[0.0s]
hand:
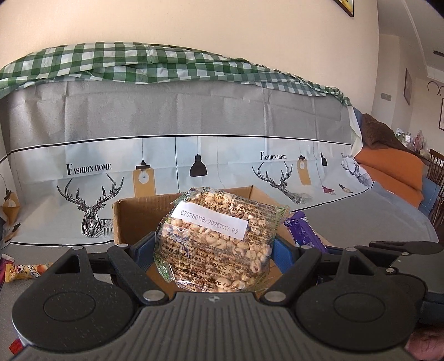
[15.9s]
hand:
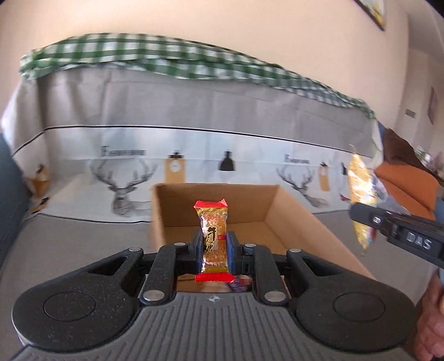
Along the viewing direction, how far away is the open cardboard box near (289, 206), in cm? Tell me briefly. Roughly 42.6 cm from the viewpoint.
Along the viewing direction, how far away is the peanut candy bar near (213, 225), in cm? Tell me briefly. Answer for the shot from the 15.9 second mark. 14.9 cm from the camera.
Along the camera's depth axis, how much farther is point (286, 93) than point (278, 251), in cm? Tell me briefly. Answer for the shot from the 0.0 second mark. Approximately 61.9 cm.
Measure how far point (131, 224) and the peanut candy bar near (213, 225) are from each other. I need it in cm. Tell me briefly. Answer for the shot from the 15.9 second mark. Close to 34.1 cm.
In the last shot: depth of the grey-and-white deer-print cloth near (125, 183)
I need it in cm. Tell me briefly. Approximately 54.8 cm.
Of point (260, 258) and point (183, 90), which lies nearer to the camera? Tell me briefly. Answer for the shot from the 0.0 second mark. Point (260, 258) sits closer.
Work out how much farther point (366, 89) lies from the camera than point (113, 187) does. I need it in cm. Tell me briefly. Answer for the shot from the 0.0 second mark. Looks like 77.2 cm.
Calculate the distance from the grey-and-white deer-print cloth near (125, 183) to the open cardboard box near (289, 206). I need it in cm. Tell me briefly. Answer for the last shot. Just about 43.6 cm.
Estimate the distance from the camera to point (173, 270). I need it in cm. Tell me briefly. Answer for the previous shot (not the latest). Roughly 12.3 cm from the viewpoint.
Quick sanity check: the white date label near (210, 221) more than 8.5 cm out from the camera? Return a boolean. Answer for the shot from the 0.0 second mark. True
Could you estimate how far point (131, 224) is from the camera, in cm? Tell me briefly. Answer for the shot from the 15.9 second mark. Close to 42.9 cm.
